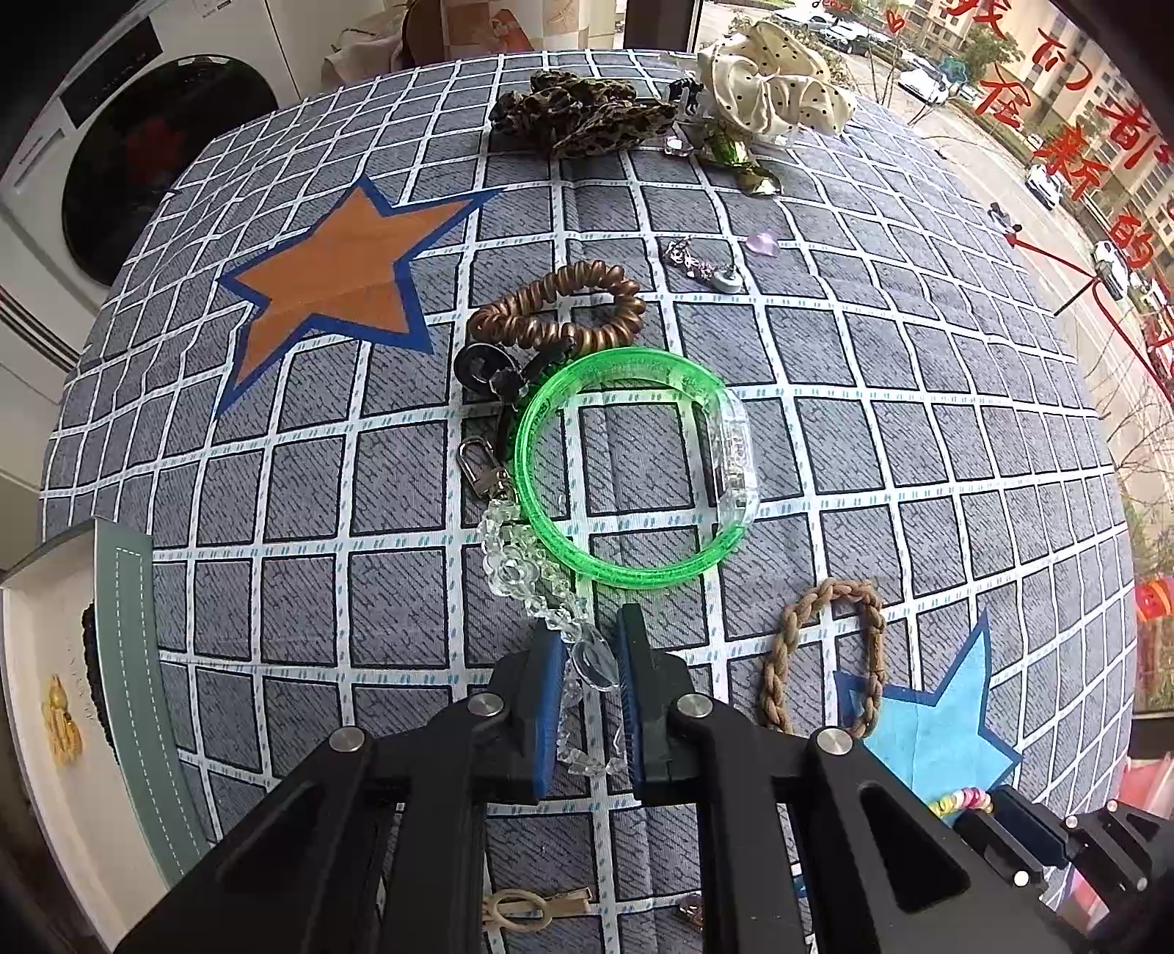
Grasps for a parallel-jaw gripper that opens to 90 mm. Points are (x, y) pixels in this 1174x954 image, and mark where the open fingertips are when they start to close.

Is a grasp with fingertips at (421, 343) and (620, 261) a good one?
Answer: No

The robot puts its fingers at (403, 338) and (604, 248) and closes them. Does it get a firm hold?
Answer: No

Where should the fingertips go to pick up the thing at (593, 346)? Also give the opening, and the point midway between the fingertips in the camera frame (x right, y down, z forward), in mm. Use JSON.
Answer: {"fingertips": [[491, 498], [715, 369]], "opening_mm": 89, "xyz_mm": [6, -24, 144]}

